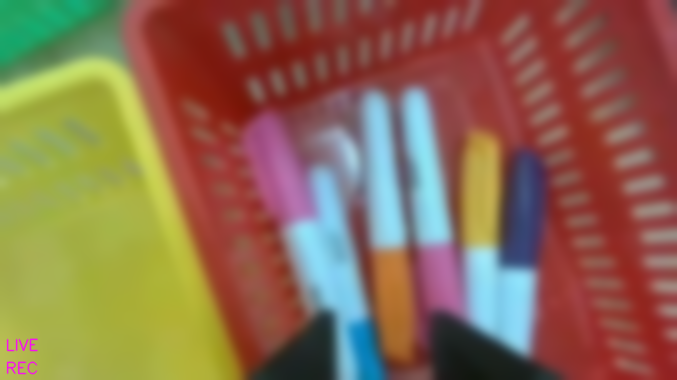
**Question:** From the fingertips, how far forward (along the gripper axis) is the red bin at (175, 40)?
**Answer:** 0.6 in ahead.

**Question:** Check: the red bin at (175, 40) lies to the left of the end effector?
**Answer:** Yes

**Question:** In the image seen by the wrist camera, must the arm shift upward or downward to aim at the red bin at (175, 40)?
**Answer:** Move the hand up.

